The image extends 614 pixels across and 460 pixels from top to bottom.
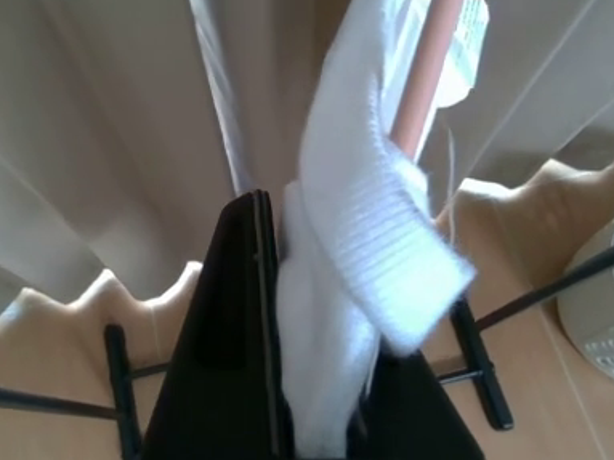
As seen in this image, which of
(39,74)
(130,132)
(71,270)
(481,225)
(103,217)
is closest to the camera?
(39,74)

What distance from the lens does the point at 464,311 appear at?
118.7 cm

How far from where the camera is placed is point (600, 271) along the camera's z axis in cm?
69.1

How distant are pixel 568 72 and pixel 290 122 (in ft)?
1.47

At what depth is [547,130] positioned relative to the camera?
1028 mm

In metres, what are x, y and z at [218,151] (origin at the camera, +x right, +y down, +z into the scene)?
(-0.124, -0.111, 0.735)

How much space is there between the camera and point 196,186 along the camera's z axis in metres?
0.83

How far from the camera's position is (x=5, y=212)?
730 millimetres

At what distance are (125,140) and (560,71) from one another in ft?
2.13

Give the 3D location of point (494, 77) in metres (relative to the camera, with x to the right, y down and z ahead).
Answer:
(0.254, -0.209, 0.762)

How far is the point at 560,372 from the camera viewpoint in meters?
1.18

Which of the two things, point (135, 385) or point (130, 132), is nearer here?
point (130, 132)

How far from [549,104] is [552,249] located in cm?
45.3

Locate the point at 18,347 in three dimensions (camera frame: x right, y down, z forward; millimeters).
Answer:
(-676, 275, 1164)

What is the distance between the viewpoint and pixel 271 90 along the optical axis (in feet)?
2.08

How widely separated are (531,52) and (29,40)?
58.7cm

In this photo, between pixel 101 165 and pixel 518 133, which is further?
pixel 518 133

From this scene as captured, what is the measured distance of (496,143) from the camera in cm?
106.9

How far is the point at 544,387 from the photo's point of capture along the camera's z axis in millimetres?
1170

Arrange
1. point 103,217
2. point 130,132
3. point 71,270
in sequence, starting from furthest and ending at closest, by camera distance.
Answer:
point 71,270
point 103,217
point 130,132

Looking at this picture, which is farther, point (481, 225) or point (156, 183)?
point (481, 225)

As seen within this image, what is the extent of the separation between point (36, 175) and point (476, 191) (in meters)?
1.01

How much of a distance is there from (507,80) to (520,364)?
0.68 metres
